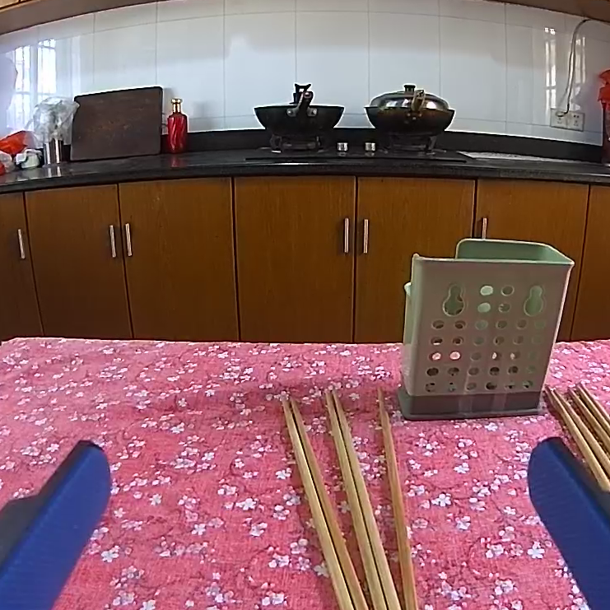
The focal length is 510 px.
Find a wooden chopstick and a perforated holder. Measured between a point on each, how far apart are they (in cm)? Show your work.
Wooden chopstick: at (390, 454), depth ≈ 36.2 cm
Perforated holder: at (486, 309), depth ≈ 38.0 cm
Gap across the image ≈ 13.2 cm
Depth gap = 38.0 − 36.2 = 1.8 cm
Total distance = √(gap across the image² + depth gap²) = √(13.2² + 1.8²) = 13.3 cm
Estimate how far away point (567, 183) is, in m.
1.48
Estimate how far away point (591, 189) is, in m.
1.48
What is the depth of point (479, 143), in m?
1.97
